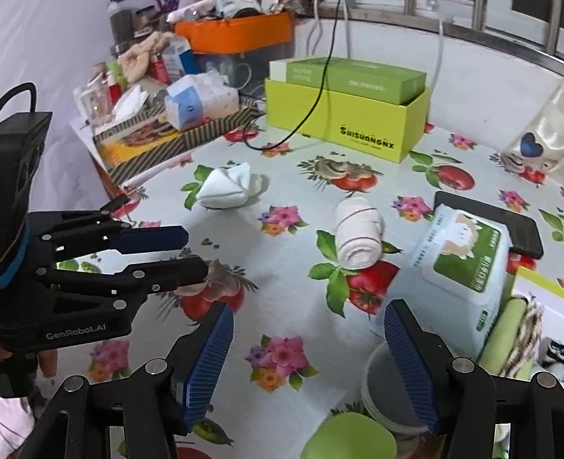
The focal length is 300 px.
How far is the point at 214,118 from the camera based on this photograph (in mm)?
586

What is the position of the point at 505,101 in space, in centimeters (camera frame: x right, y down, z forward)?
(38.9, -22.7, 38.9)

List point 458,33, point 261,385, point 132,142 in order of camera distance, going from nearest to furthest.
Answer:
point 261,385 → point 458,33 → point 132,142

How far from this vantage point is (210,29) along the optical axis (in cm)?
53.8

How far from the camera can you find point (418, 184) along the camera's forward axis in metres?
0.397

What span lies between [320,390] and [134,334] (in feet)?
0.608

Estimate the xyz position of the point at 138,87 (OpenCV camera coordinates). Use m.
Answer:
(-0.376, -0.359, 0.654)

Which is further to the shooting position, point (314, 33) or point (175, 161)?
point (314, 33)

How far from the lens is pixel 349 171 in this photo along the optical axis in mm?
427

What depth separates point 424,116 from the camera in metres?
0.476

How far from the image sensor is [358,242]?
27.3cm

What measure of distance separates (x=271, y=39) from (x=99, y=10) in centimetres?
72.9

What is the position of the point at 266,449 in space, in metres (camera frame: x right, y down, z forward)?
(-0.015, 0.165, 0.184)

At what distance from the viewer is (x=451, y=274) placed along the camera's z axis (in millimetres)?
208

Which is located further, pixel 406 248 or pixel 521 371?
pixel 406 248

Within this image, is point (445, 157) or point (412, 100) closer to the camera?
point (412, 100)

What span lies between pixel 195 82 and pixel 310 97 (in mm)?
264

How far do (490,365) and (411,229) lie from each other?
20.4cm

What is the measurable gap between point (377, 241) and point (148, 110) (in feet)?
2.075

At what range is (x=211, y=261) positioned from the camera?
1.070 feet

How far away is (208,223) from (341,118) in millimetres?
264

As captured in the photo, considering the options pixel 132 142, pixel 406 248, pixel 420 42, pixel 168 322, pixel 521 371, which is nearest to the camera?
pixel 521 371

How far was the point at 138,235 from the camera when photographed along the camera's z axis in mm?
200
